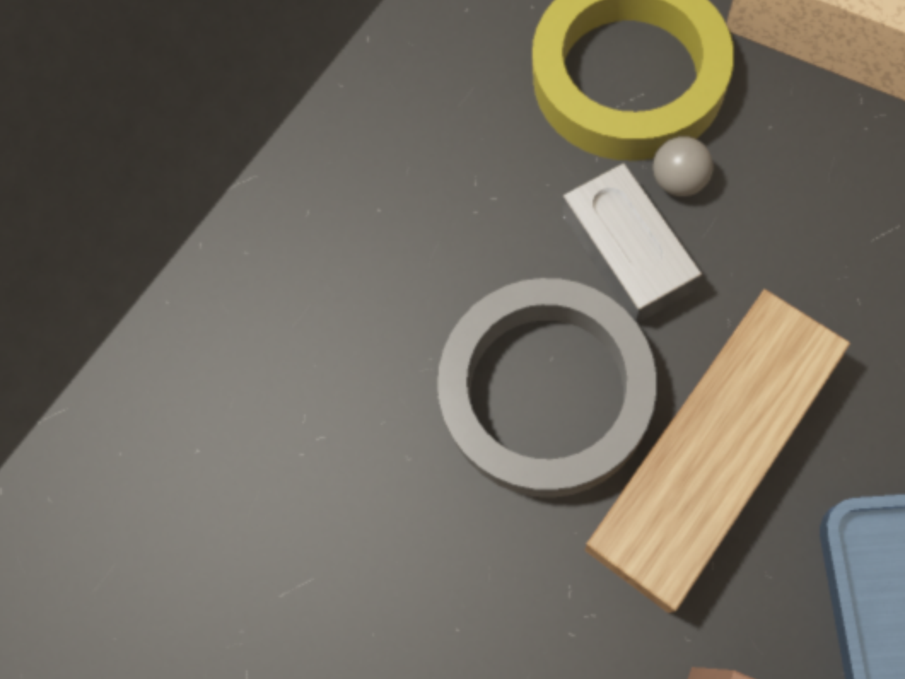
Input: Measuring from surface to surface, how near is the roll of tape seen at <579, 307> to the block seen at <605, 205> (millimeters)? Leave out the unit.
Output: 6
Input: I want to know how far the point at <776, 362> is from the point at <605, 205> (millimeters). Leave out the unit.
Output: 116
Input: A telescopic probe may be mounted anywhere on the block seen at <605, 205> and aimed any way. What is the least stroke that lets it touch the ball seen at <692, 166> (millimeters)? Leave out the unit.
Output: 13
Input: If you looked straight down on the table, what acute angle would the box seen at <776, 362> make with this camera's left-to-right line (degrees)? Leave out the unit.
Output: 52
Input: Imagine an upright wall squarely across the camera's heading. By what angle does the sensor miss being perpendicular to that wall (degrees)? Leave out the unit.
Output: 19
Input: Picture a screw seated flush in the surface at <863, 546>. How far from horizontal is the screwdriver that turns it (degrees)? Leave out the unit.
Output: 90
